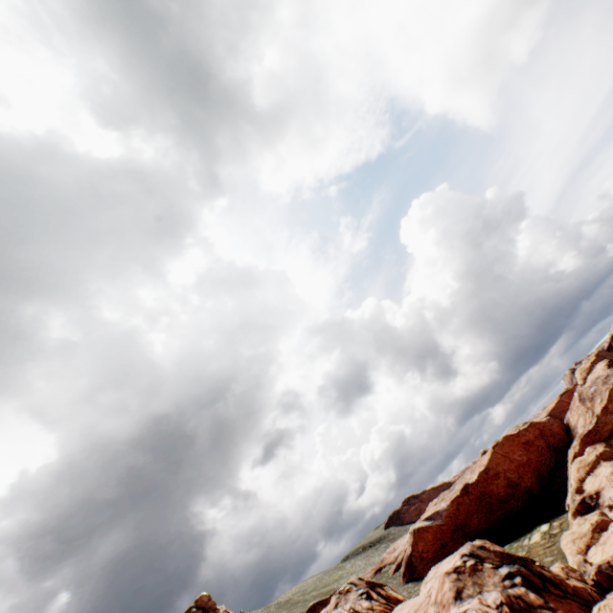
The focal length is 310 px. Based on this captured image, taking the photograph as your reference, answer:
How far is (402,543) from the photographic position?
63.1 metres

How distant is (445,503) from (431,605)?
3320cm

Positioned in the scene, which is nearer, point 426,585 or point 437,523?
point 426,585

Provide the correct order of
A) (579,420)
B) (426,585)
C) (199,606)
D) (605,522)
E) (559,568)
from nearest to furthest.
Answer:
(559,568) → (605,522) → (426,585) → (579,420) → (199,606)

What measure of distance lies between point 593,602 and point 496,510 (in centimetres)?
3661

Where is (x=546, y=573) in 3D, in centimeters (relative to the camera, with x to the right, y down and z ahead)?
(1575, 1752, 2012)

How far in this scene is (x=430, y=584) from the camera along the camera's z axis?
32.9 metres

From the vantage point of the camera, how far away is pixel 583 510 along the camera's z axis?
3175 cm

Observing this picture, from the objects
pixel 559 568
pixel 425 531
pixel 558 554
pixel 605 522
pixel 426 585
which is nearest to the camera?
pixel 559 568

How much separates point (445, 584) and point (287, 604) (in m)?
67.6

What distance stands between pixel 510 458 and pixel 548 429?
14.5 meters

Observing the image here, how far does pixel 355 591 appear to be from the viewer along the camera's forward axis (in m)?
38.1

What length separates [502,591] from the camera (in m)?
18.3

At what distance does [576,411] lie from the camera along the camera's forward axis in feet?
188

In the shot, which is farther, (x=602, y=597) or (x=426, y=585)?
(x=426, y=585)

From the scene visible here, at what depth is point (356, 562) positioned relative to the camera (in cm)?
7381

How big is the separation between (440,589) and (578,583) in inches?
345

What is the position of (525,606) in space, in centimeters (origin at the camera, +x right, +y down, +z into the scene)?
(1242, 1704, 1739)

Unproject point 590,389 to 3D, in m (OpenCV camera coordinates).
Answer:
(46.15, 13.46, 49.81)

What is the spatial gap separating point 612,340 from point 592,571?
74.9 meters

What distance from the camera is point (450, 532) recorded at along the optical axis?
48.2 metres

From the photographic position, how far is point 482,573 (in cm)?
2066

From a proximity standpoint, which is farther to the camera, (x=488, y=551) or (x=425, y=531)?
(x=425, y=531)
